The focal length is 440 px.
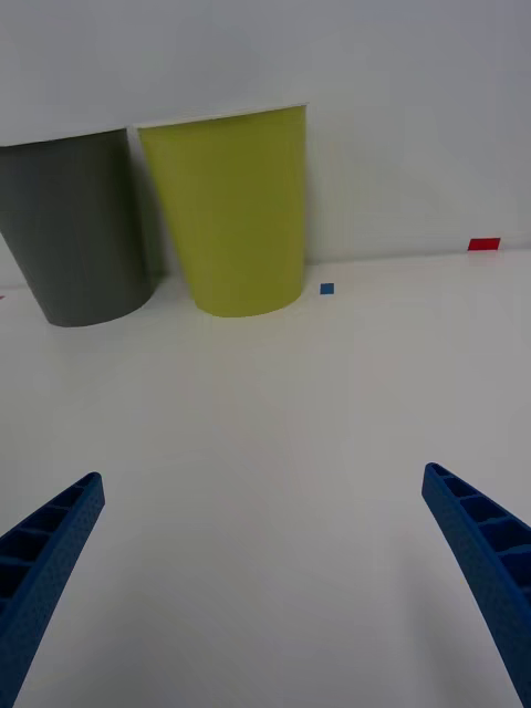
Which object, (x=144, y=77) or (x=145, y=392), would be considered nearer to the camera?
(x=145, y=392)

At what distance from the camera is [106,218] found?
528 mm

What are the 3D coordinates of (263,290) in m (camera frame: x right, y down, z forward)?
(0.000, -0.080, 0.540)

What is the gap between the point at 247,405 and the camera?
1.294 feet

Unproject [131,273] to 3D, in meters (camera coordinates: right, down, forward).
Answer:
(-0.181, -0.111, 0.591)

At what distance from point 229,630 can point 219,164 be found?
16.04 inches

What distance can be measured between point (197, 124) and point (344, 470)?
0.35 m

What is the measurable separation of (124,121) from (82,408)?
1.368ft

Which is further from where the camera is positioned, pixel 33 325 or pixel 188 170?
pixel 33 325

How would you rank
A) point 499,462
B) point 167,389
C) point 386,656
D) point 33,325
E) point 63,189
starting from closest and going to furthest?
point 386,656 → point 499,462 → point 167,389 → point 63,189 → point 33,325

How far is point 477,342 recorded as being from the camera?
1.443 feet

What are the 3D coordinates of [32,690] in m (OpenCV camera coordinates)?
(-0.115, 0.167, 0.214)

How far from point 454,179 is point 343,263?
0.19 meters

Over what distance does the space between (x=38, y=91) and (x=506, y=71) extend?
608 millimetres

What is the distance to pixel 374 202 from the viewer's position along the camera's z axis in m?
0.64

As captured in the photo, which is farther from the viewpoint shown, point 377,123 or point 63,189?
point 377,123

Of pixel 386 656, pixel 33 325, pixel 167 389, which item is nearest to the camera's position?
pixel 386 656

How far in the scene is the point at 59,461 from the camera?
1.170 ft

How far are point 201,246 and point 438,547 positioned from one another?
39.4cm

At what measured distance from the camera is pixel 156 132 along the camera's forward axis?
1.453 ft

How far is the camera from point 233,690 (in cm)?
20.4

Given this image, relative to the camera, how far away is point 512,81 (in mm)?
539

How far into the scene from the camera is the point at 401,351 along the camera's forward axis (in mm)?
442
